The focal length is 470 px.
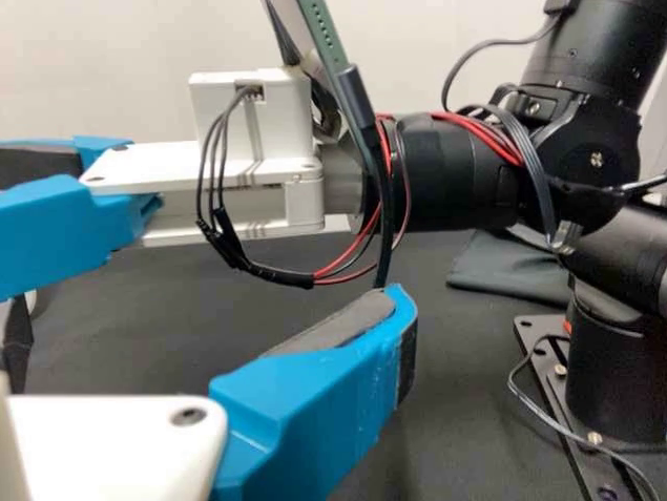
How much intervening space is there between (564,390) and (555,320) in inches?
4.26

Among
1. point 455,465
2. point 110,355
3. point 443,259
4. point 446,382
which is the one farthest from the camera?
point 443,259

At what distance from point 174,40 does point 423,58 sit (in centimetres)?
35.6

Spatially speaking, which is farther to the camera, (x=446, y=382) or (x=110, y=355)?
(x=110, y=355)

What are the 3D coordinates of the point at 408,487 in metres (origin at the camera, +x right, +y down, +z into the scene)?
(0.049, 0.157, 0.315)

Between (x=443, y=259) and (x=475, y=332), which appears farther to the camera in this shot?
(x=443, y=259)

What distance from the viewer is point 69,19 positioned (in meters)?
0.679

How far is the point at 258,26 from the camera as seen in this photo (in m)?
0.666

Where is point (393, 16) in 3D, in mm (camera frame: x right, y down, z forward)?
(82, -321, 652)

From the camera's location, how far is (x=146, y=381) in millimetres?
457

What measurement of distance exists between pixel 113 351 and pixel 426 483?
36.5cm

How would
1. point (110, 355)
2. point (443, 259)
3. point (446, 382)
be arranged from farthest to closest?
point (443, 259) > point (110, 355) > point (446, 382)

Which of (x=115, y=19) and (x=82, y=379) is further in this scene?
(x=115, y=19)

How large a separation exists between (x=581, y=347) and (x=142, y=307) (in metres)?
0.504

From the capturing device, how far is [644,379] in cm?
29.1

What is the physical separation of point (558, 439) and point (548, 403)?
29 millimetres

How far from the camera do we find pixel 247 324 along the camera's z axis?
1.761ft

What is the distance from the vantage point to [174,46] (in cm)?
68.5

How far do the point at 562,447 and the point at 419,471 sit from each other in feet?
0.331

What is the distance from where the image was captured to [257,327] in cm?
52.7

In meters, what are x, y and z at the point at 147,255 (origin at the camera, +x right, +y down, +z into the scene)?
(-0.308, 0.009, 0.780)

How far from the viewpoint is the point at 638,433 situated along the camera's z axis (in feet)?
1.004

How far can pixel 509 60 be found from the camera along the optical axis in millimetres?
668
